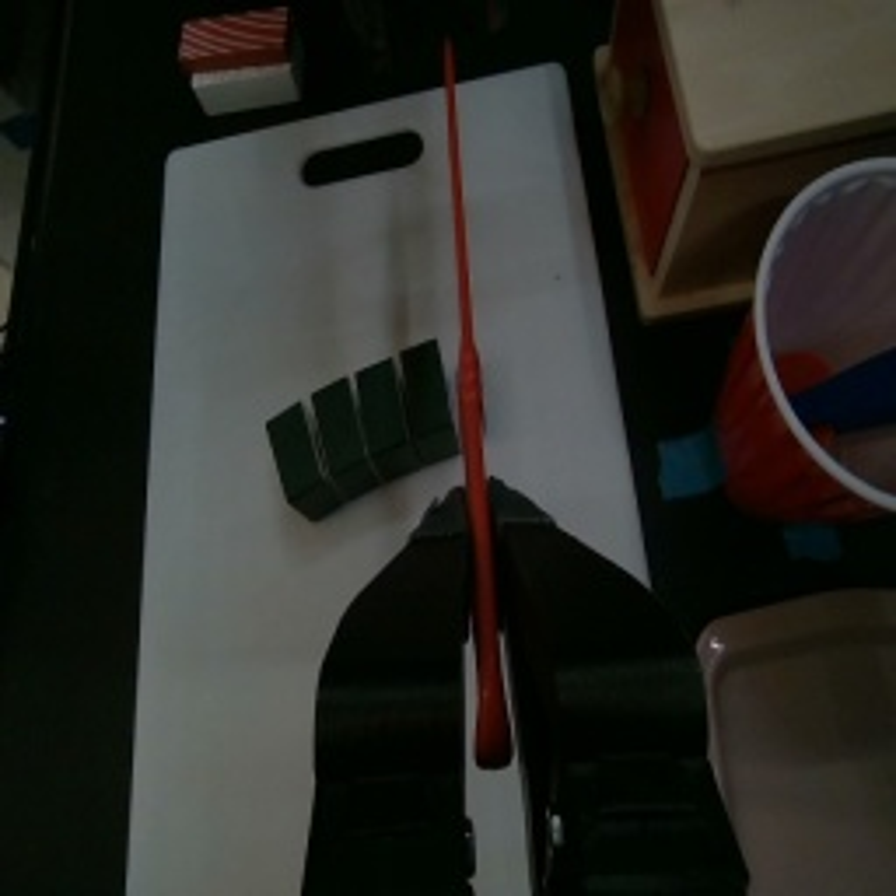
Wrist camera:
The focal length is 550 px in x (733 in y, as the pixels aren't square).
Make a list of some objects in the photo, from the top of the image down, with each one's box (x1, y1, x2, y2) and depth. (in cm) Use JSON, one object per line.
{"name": "wooden box", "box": [595, 0, 896, 318], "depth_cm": 21.3}
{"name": "red and white block", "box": [178, 7, 298, 116], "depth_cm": 36.4}
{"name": "white cutting board", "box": [130, 66, 648, 896], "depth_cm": 34.3}
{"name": "red and white cup", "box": [714, 158, 896, 522], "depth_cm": 23.1}
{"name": "dark green block", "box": [402, 340, 458, 462], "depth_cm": 26.9}
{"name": "blue utensil", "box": [788, 346, 896, 434], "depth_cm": 21.8}
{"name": "dark green block", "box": [357, 357, 420, 480], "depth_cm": 26.9}
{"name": "dark green block", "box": [312, 378, 378, 500], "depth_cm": 27.3}
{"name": "dark green block", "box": [266, 402, 340, 522], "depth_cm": 26.9}

